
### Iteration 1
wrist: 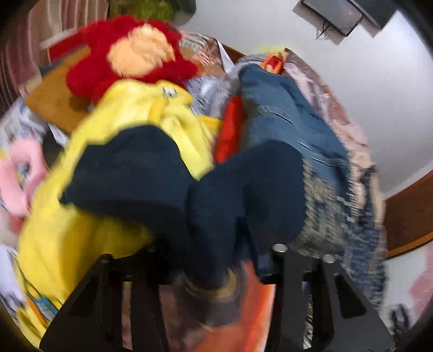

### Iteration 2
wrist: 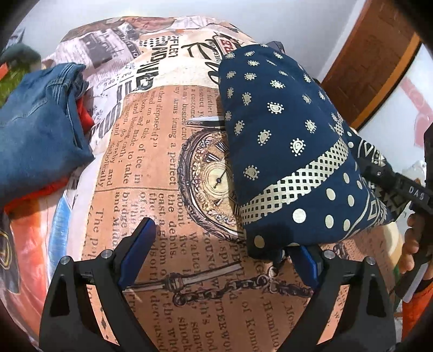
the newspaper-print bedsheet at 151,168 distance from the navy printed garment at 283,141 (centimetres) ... 11.1

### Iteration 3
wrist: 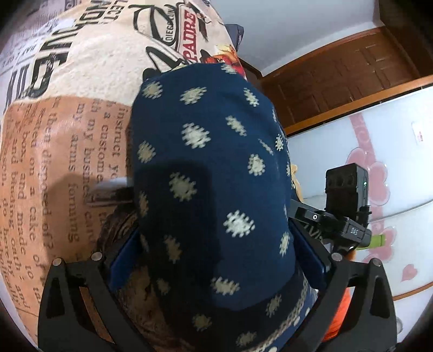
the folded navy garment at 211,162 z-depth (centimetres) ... 6.7
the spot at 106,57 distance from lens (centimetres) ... 8.5
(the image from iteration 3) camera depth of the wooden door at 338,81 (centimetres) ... 107.9
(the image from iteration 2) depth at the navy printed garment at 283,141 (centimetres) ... 9.3
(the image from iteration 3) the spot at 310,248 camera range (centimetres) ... 7.6
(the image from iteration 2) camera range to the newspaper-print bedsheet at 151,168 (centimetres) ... 14.2
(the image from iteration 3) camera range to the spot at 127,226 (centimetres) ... 9.8
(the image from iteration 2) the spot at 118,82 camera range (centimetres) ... 21.6
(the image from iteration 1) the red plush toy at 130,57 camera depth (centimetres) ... 20.5
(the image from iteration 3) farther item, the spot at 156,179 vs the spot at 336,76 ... spot at 336,76
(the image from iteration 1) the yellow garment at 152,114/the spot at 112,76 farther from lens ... spot at 112,76
